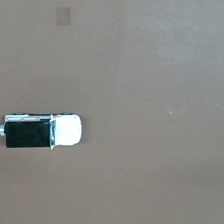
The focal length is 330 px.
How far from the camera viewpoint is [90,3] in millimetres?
528

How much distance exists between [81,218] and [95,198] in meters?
0.046

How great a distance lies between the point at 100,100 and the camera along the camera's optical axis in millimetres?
561

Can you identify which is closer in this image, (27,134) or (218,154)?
(27,134)

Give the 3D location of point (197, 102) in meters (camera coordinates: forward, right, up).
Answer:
(0.589, 0.146, 0.016)

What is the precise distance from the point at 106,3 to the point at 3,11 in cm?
16.5

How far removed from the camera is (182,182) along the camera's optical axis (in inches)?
24.12

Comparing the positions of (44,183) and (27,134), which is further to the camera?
(44,183)

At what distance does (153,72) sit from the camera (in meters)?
0.566

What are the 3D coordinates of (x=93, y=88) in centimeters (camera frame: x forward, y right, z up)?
(55.5, -3.3, 4.0)

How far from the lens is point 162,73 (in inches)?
22.41

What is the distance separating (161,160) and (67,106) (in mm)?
194

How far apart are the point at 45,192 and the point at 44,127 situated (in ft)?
0.438

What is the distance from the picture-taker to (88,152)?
1.886 ft

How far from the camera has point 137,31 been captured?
54.9 centimetres

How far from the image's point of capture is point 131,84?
1.851ft

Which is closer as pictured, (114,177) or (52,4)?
(52,4)
